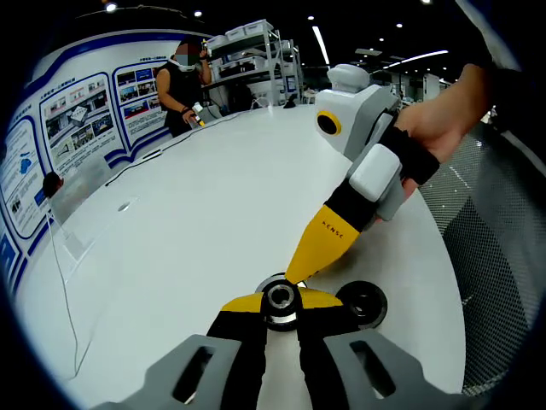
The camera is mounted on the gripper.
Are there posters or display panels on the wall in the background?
Yes, there are display panels on the wall at the left.

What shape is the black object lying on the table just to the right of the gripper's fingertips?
Round, like a ring

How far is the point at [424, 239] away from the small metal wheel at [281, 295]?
~17.3 cm

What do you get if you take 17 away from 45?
Taking 17 away from 45 leaves 28.

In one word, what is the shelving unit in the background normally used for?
Storage

